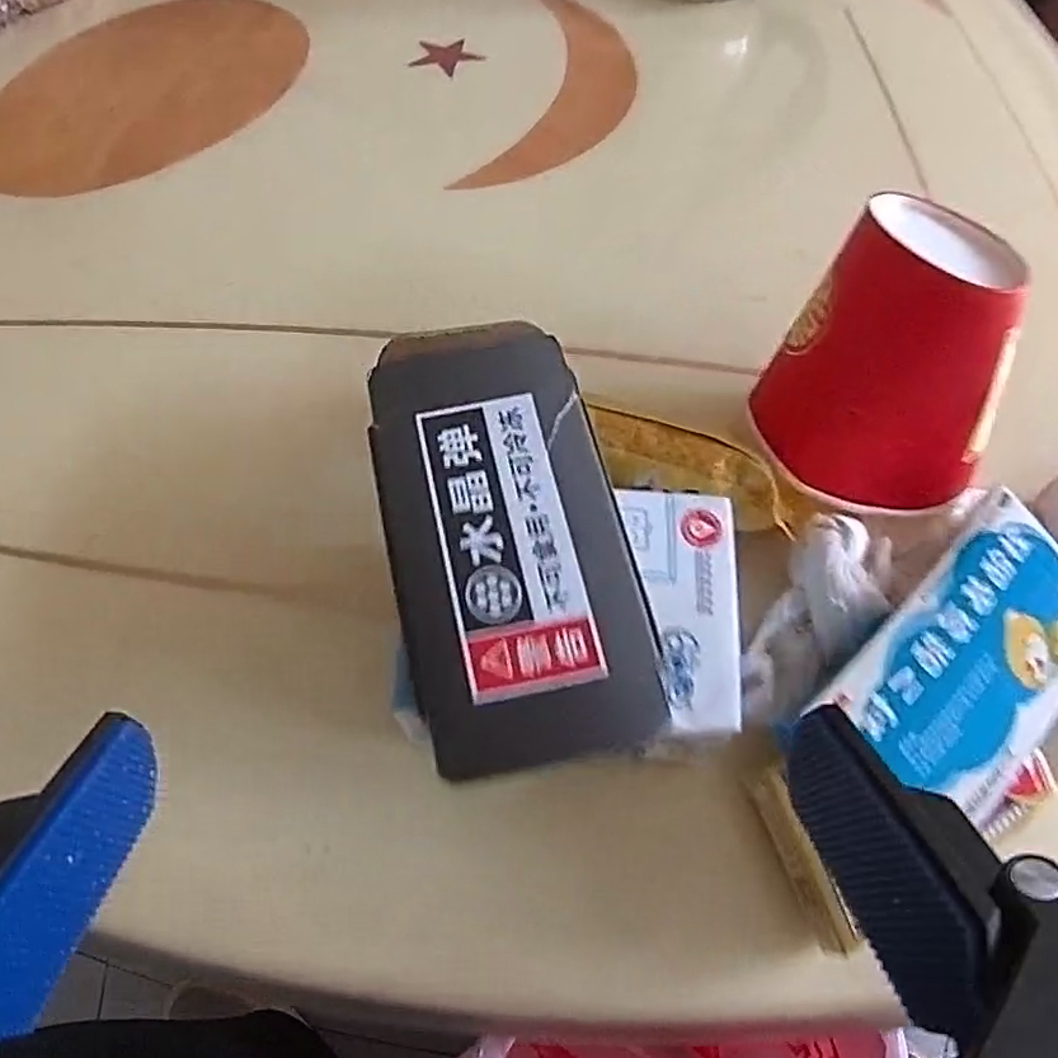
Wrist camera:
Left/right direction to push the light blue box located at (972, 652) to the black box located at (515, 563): left.
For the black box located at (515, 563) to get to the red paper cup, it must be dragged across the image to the right.
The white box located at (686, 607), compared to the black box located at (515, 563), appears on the right side in the image.
